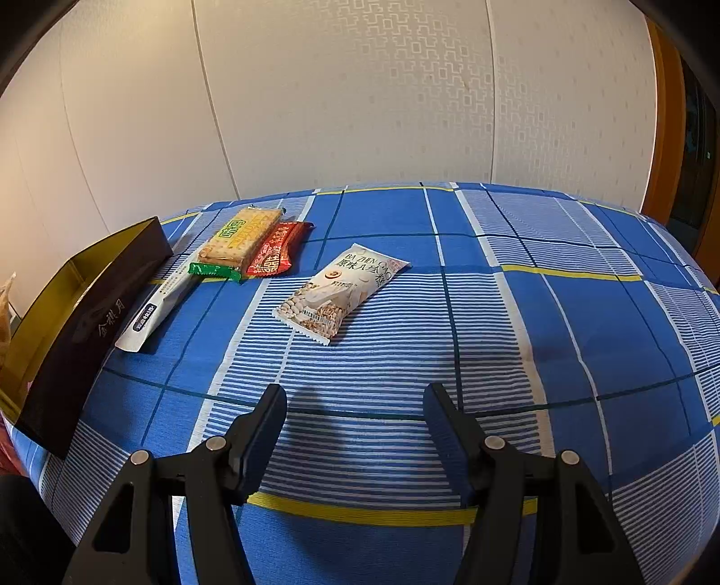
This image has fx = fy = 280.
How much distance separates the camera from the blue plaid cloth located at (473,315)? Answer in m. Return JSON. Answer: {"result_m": 0.151}
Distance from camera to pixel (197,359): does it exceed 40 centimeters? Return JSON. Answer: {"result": false}
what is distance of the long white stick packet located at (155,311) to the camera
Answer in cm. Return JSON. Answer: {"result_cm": 17.8}
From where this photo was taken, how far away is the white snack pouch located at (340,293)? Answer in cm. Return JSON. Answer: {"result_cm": 15.9}
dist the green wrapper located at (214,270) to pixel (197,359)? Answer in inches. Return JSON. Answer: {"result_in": 3.3}
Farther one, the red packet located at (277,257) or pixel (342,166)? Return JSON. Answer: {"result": "pixel (342,166)"}
